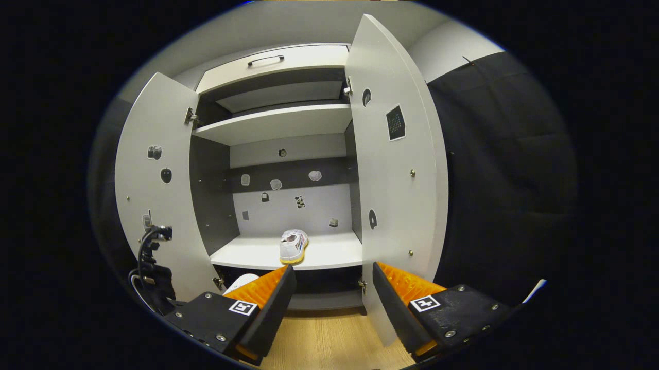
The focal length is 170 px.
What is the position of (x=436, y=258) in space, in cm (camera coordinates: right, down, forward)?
(10.3, 7.6, 12.1)

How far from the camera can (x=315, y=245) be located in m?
0.538

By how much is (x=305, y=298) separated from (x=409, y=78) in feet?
2.378

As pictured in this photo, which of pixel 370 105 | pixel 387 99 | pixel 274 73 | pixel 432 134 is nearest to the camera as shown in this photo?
pixel 432 134

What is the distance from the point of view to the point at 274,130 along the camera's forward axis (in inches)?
20.52

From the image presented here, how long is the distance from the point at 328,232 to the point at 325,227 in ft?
0.095

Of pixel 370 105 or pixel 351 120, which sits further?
pixel 351 120

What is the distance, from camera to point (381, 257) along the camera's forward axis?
0.833 feet

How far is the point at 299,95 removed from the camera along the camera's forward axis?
55.3cm

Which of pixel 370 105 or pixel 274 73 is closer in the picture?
pixel 370 105

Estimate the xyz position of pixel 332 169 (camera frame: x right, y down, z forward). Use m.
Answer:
(0.008, -0.088, 0.654)

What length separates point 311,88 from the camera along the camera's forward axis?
0.502m

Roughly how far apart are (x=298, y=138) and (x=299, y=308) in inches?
29.49

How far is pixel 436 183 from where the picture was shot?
0.117m

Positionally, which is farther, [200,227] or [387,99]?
[200,227]

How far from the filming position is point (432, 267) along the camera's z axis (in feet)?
0.398

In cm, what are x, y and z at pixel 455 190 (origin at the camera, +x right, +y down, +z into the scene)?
(72.7, 1.1, 75.0)

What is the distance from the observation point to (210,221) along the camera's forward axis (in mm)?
448

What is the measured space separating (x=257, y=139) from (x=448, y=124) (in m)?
1.055

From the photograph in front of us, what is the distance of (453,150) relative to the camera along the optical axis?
744 mm

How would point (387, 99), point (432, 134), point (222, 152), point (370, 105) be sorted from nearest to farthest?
point (432, 134) < point (387, 99) < point (370, 105) < point (222, 152)

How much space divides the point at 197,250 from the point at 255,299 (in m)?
0.439

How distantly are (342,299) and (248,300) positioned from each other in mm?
539
